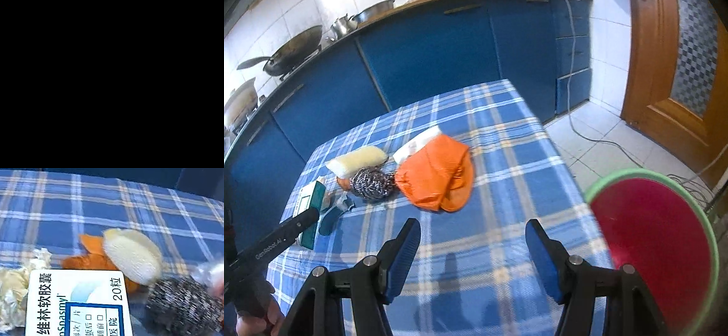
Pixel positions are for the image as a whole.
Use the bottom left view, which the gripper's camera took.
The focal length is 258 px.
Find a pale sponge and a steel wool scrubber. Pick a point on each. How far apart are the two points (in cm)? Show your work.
Pale sponge: at (132, 255), depth ≈ 17.1 cm
Steel wool scrubber: at (184, 311), depth ≈ 17.0 cm
Offset across the image ≈ 5.5 cm
Depth offset = 17.1 − 17.0 = 0.1 cm
Distance = √(offset across the image² + depth offset²) = √(5.5² + 0.1²) = 5.5 cm
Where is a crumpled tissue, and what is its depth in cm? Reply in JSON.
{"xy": [1, 293], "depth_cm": 15.4}
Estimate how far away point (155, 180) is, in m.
0.72
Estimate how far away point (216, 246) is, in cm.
29.1
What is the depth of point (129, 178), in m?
0.67
